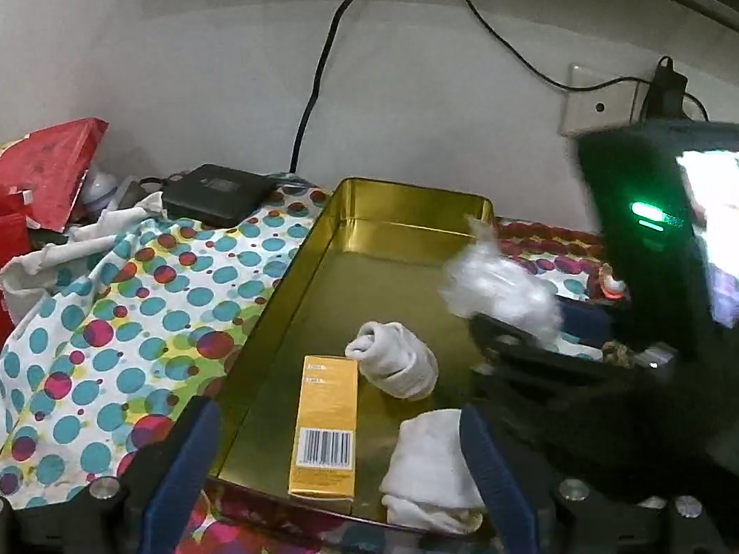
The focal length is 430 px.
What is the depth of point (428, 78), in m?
0.419
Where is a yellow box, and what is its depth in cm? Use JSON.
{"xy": [324, 424], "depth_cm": 20.1}
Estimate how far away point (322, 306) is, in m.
0.352
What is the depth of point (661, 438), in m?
0.082
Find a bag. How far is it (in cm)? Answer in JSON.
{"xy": [500, 286], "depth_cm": 21.5}
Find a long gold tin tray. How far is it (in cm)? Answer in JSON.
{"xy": [402, 203], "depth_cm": 43.5}
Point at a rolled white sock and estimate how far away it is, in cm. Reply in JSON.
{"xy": [394, 358], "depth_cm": 24.4}
